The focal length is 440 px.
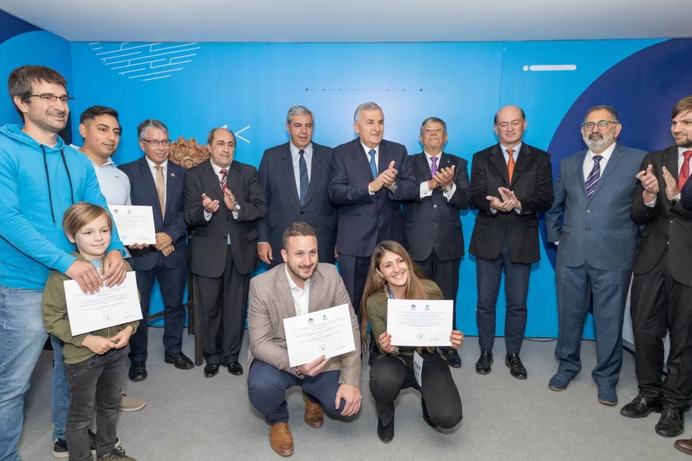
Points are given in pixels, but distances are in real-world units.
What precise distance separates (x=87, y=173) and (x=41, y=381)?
7.22 ft

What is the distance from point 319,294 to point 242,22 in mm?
2665

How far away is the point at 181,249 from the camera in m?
3.80

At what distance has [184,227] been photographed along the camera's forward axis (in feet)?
12.0

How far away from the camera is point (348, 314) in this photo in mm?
2566

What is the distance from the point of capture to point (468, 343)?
14.6 ft

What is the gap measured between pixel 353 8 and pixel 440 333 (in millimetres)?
2654

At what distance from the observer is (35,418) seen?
304 centimetres

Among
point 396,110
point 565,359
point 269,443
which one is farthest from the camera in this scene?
point 396,110

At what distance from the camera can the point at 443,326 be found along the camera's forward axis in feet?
8.65

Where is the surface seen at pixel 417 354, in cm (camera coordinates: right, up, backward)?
(47, -81, -288)

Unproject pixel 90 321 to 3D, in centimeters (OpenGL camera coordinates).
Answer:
(-128, -46, -220)

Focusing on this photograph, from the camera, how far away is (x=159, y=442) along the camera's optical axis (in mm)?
2746

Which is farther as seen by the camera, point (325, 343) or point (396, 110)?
point (396, 110)

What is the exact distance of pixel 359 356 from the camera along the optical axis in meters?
2.71

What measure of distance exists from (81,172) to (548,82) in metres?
4.28

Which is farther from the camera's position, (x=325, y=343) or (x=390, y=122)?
(x=390, y=122)

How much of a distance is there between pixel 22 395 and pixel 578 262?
11.9ft

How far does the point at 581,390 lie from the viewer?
11.3 feet

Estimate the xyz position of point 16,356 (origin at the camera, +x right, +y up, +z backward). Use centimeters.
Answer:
(-166, -64, -221)

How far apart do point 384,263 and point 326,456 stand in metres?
1.22

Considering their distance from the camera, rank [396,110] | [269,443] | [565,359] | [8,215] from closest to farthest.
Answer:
[8,215], [269,443], [565,359], [396,110]

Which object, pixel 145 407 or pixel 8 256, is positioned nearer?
pixel 8 256
